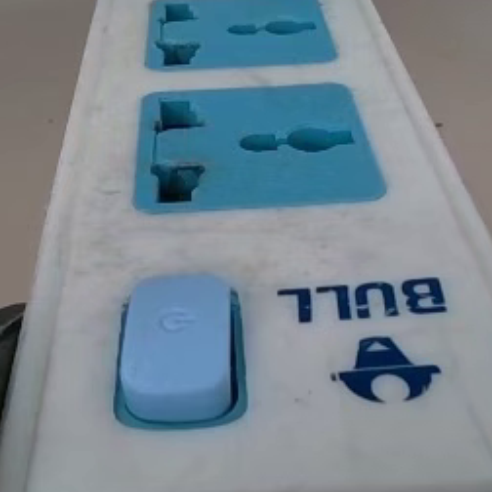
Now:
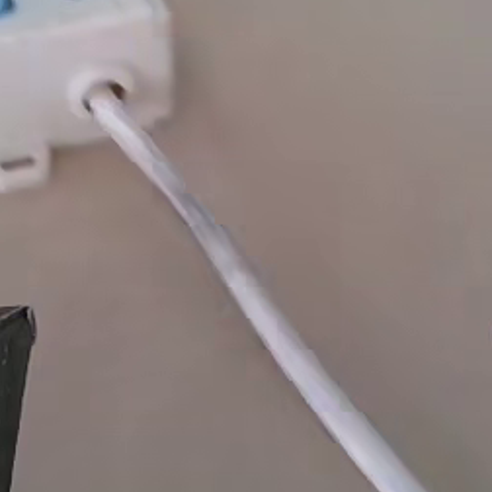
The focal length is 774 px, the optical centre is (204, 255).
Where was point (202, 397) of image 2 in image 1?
out of view
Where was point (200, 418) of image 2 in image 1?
out of view
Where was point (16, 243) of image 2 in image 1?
out of view
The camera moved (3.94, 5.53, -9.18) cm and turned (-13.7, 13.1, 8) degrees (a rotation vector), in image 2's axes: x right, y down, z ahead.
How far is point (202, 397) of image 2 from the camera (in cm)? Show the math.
Same point in image 1: out of view, so can't triangulate
Estimated depth: about 15.0 cm
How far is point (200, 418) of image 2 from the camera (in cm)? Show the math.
Same point in image 1: out of view, so can't triangulate
Estimated depth: about 14.6 cm
